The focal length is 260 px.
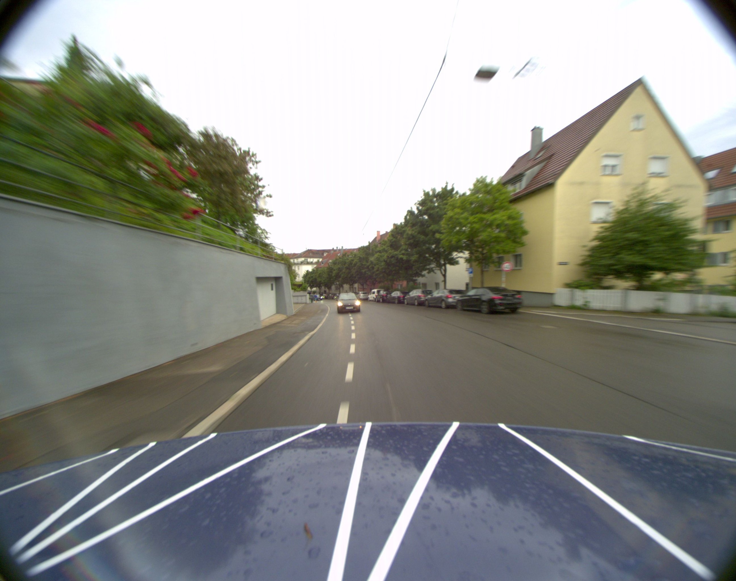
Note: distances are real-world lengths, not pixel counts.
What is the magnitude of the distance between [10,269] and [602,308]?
19.2 meters

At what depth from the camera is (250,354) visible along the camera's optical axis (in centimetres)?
685

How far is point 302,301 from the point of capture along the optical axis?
130 ft

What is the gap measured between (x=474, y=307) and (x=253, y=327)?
1126 cm

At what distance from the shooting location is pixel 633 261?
11770 mm

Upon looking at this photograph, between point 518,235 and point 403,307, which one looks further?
point 403,307

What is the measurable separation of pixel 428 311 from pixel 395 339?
9.63 metres

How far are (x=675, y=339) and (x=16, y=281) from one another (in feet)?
44.4

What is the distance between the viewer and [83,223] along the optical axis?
413cm

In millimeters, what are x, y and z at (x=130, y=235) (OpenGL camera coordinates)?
(-4597, 1120, -4971)

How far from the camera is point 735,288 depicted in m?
16.1

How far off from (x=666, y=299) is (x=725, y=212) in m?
18.4

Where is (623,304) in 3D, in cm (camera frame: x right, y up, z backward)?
(1252, -54, -1273)

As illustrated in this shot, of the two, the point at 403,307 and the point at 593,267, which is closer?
the point at 593,267

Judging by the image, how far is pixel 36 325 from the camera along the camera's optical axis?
3.46 metres

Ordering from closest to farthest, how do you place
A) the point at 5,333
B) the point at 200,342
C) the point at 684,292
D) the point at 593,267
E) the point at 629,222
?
1. the point at 5,333
2. the point at 200,342
3. the point at 629,222
4. the point at 593,267
5. the point at 684,292

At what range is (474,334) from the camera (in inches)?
334

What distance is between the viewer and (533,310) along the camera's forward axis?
1522 centimetres

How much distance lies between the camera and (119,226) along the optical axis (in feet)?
17.5

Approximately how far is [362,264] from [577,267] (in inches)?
1367

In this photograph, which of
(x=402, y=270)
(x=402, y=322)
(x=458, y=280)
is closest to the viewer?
(x=402, y=322)

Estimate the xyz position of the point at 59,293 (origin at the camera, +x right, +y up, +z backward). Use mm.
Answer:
(-4497, 3, -3751)

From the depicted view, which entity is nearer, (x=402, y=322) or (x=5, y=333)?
(x=5, y=333)
